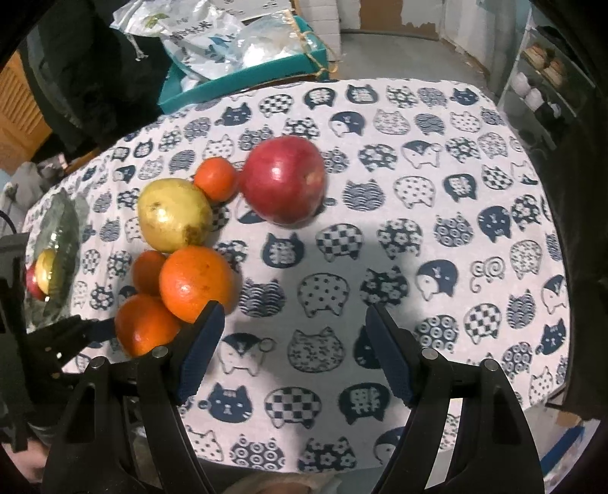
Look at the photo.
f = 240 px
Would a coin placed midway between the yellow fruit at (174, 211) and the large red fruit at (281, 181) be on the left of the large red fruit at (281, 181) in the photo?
Yes.
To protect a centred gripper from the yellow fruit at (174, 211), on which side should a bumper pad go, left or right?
Left.
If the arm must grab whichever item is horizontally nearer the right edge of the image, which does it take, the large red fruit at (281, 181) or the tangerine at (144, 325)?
The large red fruit.
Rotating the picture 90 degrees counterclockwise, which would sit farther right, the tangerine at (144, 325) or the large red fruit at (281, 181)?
The tangerine.
